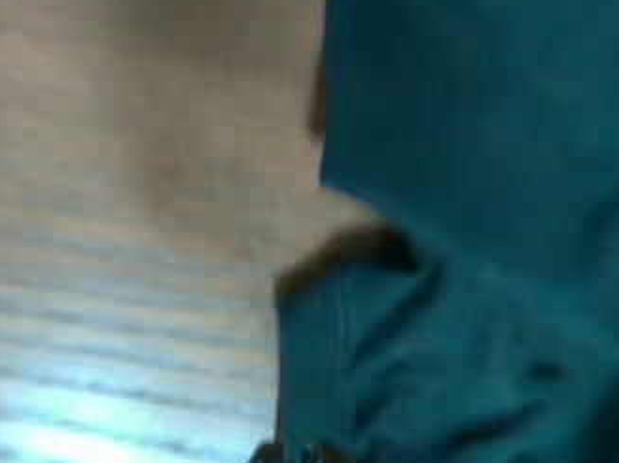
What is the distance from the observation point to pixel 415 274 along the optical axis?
0.195 metres

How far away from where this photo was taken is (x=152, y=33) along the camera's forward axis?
17.6 centimetres

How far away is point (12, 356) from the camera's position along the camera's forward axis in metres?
0.175

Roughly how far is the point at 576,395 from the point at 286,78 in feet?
0.482

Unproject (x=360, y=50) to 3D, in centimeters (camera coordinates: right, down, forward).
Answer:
(1.5, -5.5, 18.8)

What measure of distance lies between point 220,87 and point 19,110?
56 millimetres

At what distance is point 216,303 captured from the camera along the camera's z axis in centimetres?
18.6

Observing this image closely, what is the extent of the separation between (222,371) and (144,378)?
0.92 inches

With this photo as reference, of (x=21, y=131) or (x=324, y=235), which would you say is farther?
(x=324, y=235)

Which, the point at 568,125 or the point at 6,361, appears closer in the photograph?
the point at 6,361

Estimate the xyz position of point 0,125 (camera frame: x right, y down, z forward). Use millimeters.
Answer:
(-85, -29, 169)

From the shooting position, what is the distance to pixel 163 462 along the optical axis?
0.187 metres

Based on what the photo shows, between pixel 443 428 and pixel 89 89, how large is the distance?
153 mm

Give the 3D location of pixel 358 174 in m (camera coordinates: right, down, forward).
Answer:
(0.015, -0.017, 0.191)

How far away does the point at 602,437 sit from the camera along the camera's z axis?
8.62 inches

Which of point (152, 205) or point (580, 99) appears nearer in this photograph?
point (152, 205)

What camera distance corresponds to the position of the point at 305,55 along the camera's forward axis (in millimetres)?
185

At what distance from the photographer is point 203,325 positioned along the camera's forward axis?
0.186m

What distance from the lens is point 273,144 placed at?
0.608ft

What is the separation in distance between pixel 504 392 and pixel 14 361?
15.6cm

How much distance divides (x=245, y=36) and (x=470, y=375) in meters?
0.128
